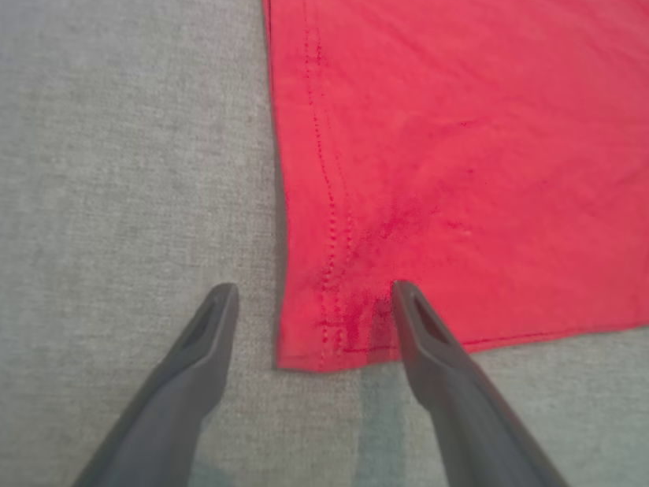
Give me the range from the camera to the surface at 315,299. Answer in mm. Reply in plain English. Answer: The distance between the lens and the surface at 315,299 is 106 mm.
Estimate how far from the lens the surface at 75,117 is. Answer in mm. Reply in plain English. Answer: The range from the camera to the surface at 75,117 is 114 mm.
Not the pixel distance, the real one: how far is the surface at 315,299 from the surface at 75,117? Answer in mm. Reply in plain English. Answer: distance from the surface at 315,299 to the surface at 75,117 is roughly 89 mm
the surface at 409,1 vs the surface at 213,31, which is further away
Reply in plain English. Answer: Comparing how far the surface at 409,1 and the surface at 213,31 are from the camera, the farther is the surface at 409,1.
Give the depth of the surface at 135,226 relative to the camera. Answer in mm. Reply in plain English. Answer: The camera is separated from the surface at 135,226 by 105 mm.
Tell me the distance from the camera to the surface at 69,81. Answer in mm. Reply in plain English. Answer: The surface at 69,81 sits 119 mm from the camera.
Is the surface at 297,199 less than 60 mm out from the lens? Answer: Nope.
